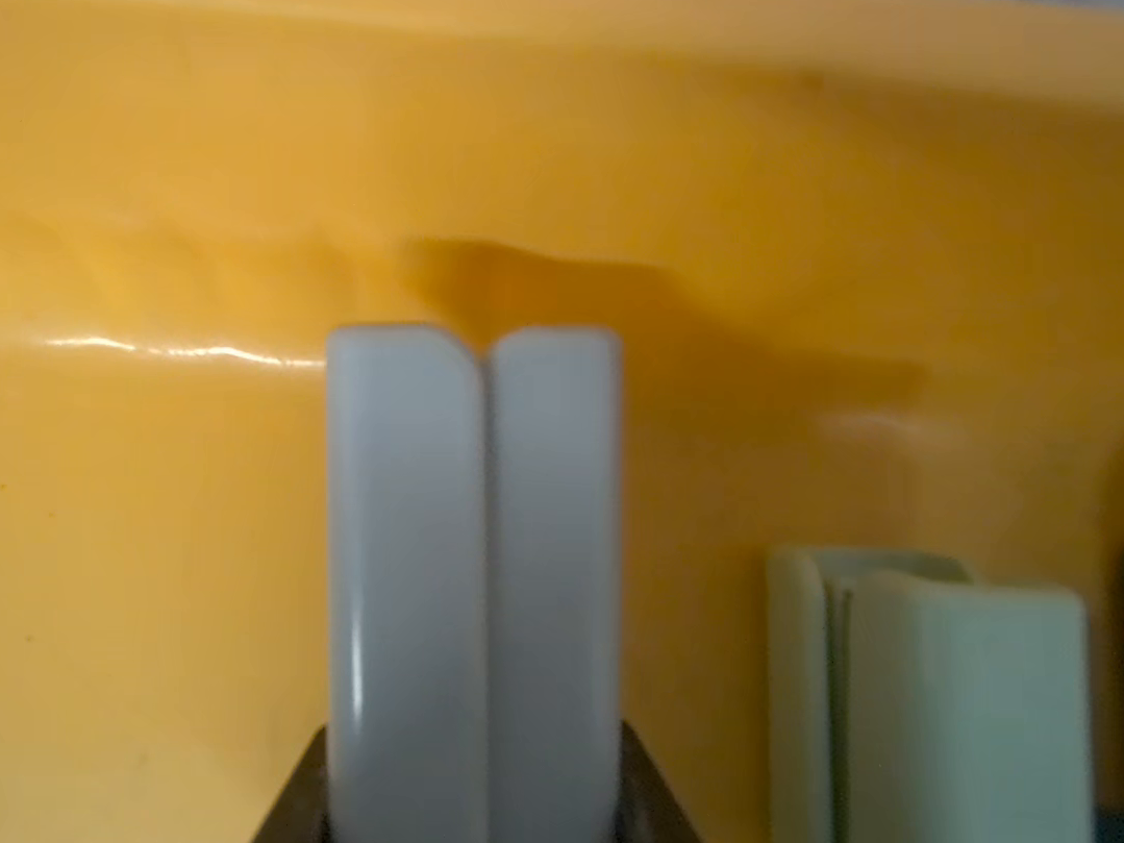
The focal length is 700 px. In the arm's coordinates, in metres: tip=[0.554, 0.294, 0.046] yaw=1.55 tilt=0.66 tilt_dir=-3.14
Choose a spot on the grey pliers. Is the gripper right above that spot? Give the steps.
Grey pliers: at (470, 555)
Going straight down, the gripper lands at: (481, 763)
Gap right in the image ~ -0.001 m
Gap up in the image ~ 0.027 m
Image right, in the arm's axes = (cos(yaw), sin(yaw)) = (cos(1.55), sin(1.55)) = (0.021, 1.000)
Image up, in the arm's axes = (-sin(yaw), cos(yaw)) = (-1.000, 0.021)
Move = gap right * image right + gap up * image up = -0.001 * (0.021, 1.000) + 0.027 * (-1.000, 0.021) = (-0.027, 0.000) m
Target = tip + move = (0.554, 0.294) + (-0.027, 0.000) = (0.527, 0.294) m
Length of the move = sqrt((-0.027)**2 + 0.000**2) = 0.027 m
Lined up (within 0.02 m)? 0.027 >= 0.02, so no
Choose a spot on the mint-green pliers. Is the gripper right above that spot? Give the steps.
Mint-green pliers: at (951, 772)
Going straight down, the gripper lands at: (481, 763)
Gap right in the image ~ 0.055 m
Gap up in the image ~ 0.004 m
Image right, in the arm's axes = (cos(yaw), sin(yaw)) = (cos(1.55), sin(1.55)) = (0.021, 1.000)
Image up, in the arm's axes = (-sin(yaw), cos(yaw)) = (-1.000, 0.021)
Move = gap right * image right + gap up * image up = 0.055 * (0.021, 1.000) + 0.004 * (-1.000, 0.021) = (-0.003, 0.055) m
Target = tip + move = (0.554, 0.294) + (-0.003, 0.055) = (0.551, 0.349) m
Length of the move = sqrt((-0.003)**2 + 0.055**2) = 0.055 m
Lined up (within 0.02 m)? 0.055 >= 0.02, so no
